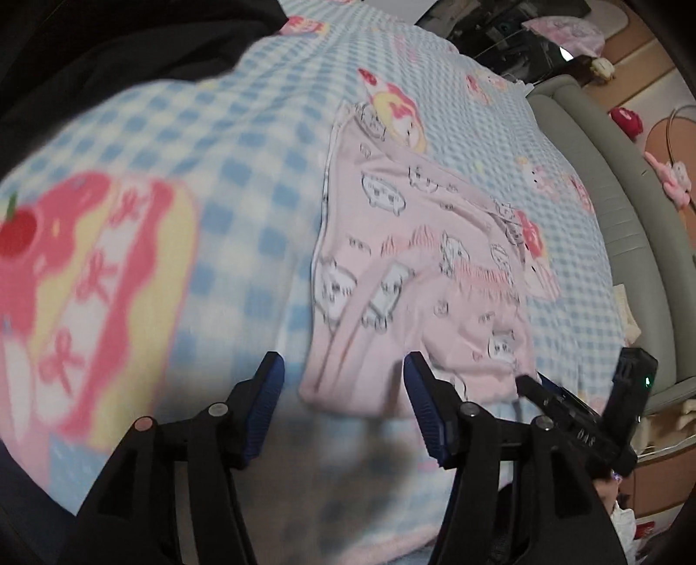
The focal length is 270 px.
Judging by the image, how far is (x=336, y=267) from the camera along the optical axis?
14.4 cm

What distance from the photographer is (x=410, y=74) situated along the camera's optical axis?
0.335 meters

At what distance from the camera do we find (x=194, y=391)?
3.65 inches

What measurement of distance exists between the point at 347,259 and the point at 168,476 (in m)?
0.132

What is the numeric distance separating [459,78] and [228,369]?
0.804 metres

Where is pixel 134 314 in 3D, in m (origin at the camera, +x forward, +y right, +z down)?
(0.088, -0.087, 0.010)

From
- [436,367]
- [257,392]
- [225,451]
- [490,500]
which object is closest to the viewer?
[490,500]

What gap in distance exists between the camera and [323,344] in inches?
5.02

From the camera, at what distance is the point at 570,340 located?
1.025 feet

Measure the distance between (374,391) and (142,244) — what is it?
0.132m

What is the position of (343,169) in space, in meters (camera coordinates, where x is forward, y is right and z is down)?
(0.171, 0.001, -0.082)

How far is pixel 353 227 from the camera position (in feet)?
0.521

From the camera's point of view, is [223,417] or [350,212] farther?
[350,212]

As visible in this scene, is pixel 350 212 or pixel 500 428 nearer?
pixel 500 428

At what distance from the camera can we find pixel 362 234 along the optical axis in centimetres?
16.0

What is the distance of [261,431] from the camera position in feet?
0.268

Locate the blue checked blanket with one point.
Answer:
[244, 183]

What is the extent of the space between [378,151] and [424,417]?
19.8 cm
